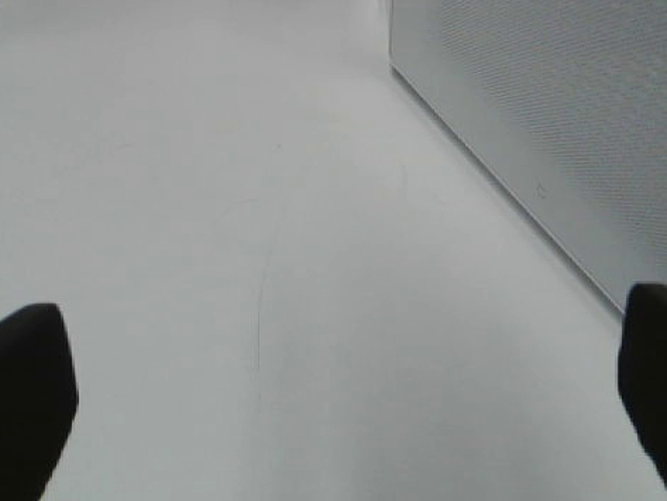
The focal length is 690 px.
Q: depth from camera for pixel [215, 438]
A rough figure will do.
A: 15 in.
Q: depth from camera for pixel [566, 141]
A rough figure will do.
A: 15 in.
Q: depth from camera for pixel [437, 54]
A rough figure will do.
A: 18 in.
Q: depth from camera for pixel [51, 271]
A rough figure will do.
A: 17 in.
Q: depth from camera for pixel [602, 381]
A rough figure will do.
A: 15 in.
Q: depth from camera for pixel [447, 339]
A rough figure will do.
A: 16 in.
